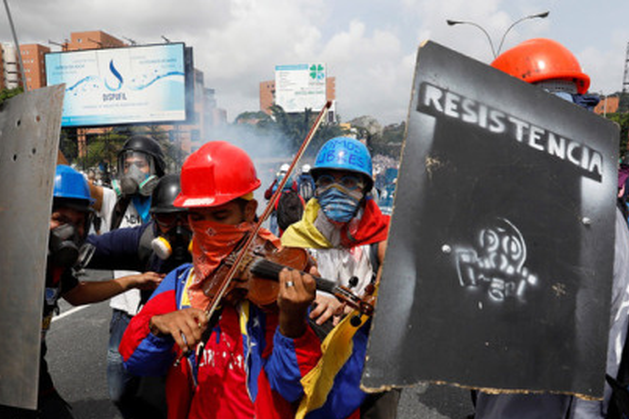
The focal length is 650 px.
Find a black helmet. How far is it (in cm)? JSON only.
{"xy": [144, 149], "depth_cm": 300.3}
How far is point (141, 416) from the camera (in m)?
2.425
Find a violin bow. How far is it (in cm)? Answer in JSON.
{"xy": [265, 218], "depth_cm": 164.4}
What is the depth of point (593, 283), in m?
1.228
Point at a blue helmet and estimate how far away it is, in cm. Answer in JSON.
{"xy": [345, 157], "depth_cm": 244.3}
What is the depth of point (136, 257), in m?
2.398
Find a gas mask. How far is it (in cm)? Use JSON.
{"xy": [135, 175], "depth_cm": 296.8}
